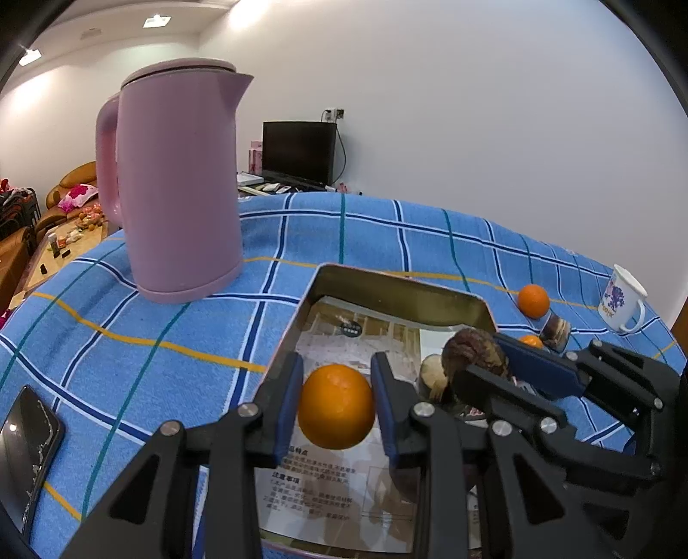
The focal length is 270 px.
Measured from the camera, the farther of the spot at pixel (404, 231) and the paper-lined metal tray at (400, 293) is the spot at pixel (404, 231).
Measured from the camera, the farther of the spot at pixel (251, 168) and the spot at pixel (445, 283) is the spot at pixel (251, 168).
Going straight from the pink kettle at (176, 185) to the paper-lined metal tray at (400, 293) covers 0.213 m.
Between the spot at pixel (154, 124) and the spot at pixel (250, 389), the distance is 0.218 m.
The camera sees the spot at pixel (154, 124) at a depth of 0.137 m.
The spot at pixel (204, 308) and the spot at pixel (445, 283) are 0.266 m apart.
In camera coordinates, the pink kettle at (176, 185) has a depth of 0.176 m.
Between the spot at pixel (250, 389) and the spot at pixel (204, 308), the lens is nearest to the spot at pixel (250, 389).
